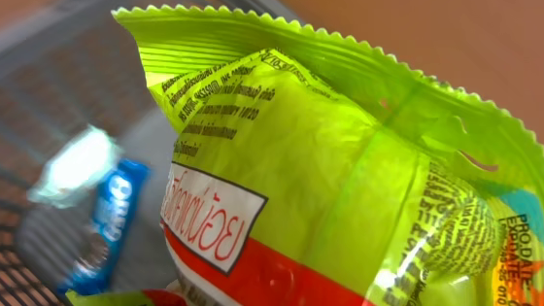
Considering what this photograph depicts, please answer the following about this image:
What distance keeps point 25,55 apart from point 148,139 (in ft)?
0.758

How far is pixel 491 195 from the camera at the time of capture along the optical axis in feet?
0.365

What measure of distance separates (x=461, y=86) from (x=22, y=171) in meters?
0.701

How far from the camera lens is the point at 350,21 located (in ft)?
2.124

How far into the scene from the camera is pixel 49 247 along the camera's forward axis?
0.438 metres

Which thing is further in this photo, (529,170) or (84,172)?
(84,172)

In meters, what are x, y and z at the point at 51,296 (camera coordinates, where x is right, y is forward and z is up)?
(-0.276, 0.395, -0.180)

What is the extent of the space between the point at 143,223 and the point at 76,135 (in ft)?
0.511

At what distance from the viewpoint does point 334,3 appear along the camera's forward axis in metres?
0.643

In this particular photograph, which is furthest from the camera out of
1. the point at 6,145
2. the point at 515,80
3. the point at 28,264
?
the point at 515,80

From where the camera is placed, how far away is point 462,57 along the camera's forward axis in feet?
1.769

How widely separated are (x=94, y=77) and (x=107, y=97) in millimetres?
48

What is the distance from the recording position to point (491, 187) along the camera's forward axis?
0.370 feet

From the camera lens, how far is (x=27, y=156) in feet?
1.262

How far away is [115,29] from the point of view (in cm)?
36.8

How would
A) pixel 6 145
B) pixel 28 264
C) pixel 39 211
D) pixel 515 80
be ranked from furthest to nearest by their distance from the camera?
pixel 515 80, pixel 39 211, pixel 28 264, pixel 6 145

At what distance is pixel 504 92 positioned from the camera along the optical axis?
1.742ft

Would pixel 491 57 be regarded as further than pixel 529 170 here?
Yes

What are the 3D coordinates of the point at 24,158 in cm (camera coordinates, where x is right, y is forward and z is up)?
(-30.0, 38.3, -0.7)

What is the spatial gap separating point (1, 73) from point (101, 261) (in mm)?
268

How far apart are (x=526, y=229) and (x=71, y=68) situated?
0.416 m

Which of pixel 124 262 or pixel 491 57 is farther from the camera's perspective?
pixel 491 57

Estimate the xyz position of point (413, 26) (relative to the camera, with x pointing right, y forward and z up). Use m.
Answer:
(0.255, 0.563, 0.228)
